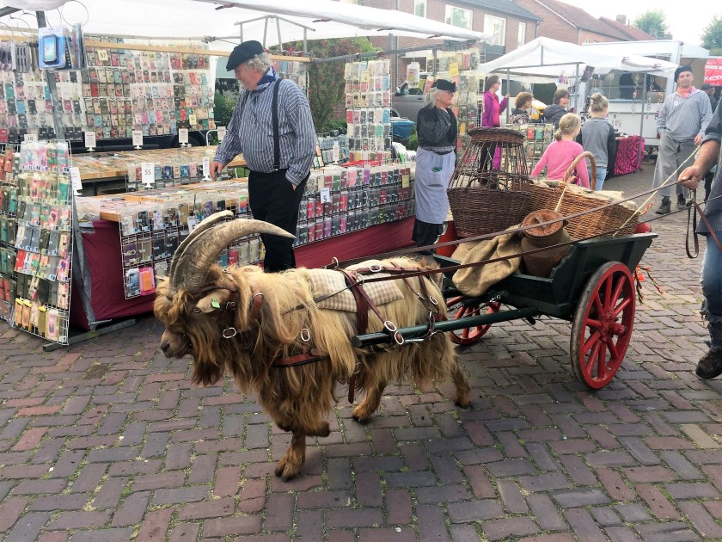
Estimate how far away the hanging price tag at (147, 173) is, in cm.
613.3
